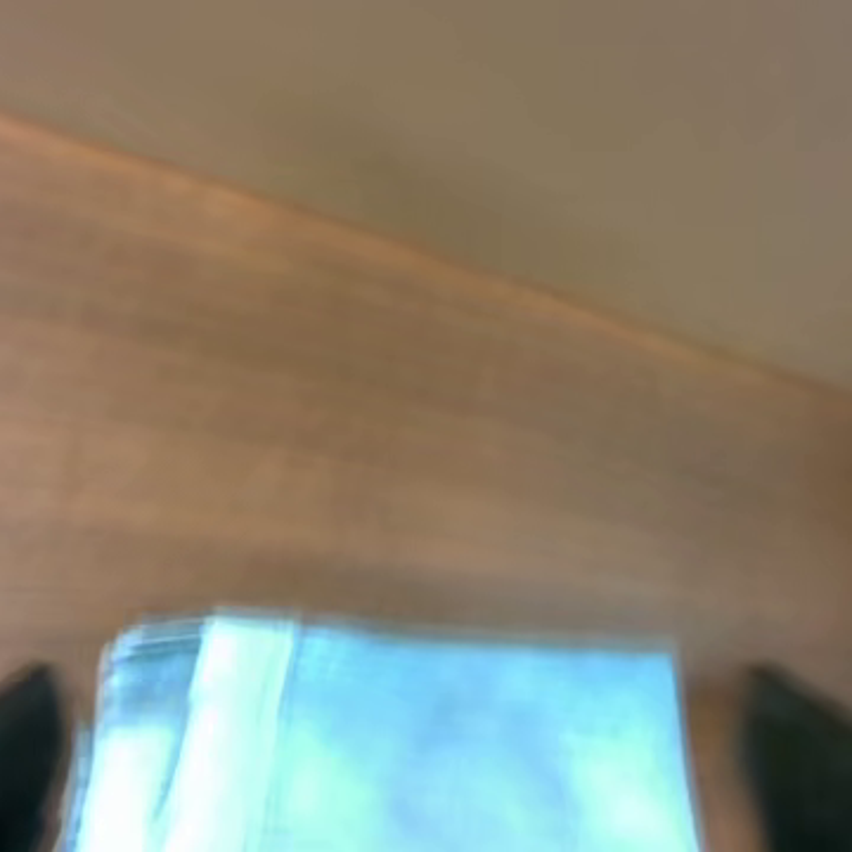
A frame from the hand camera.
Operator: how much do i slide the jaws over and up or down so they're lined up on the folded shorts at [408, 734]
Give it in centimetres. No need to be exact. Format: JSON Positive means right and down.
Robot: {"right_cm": 0, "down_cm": 19}
